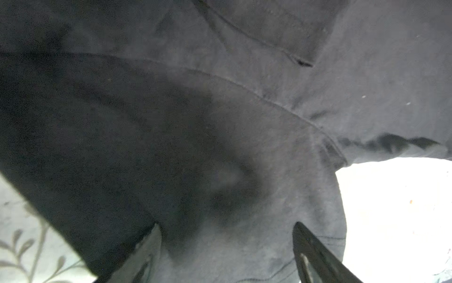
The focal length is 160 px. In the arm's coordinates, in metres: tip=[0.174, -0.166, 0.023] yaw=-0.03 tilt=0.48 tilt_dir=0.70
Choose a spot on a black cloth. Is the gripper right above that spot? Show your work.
Black cloth: at (170, 116)
Going straight down, the gripper lands at: (217, 220)
Offset right in the picture ≈ -0.026 m
Offset up in the picture ≈ 0.064 m
Picture right, in the arm's axes = (cos(yaw), sin(yaw)) = (cos(-0.03), sin(-0.03)) = (1.000, -0.030)
Picture up, in the arm's axes = (-sin(yaw), cos(yaw)) = (0.030, 1.000)
Move = offset right × picture right + offset up × picture up = -0.026 × (1.000, -0.030) + 0.064 × (0.030, 1.000) = (-0.024, 0.065) m
Target = tip + move = (0.174, -0.166) + (-0.024, 0.065) = (0.150, -0.101) m
Distance to move = √((-0.024)² + 0.065²) = 0.069 m
Lined up (within 0.02 m)? 0.069 ≥ 0.02, so no
